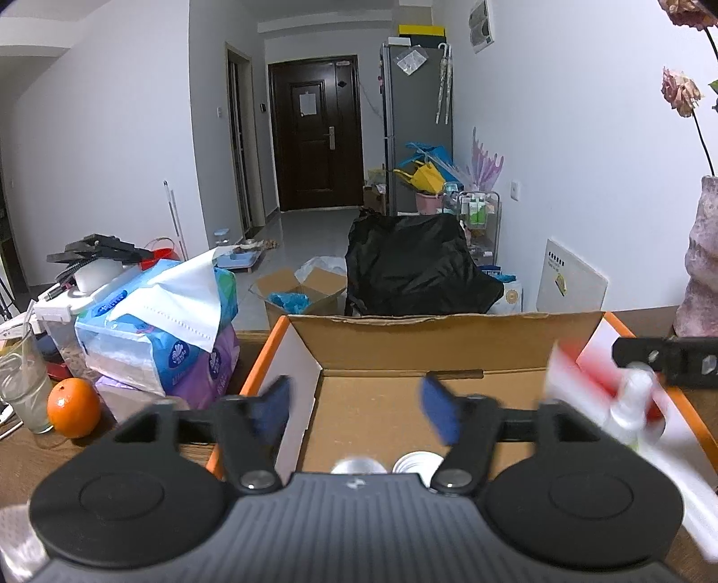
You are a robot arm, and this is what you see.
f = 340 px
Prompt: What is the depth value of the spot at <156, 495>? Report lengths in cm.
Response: 4.6 centimeters.

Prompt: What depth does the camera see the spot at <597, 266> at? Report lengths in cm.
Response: 89.7 centimeters.

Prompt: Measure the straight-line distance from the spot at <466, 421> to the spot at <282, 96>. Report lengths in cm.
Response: 462.9 centimeters.

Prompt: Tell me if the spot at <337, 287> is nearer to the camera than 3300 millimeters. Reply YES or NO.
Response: YES.

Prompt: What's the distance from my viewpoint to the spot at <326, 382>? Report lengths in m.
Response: 0.318 meters.

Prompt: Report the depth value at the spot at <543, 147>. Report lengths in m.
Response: 1.148 meters.

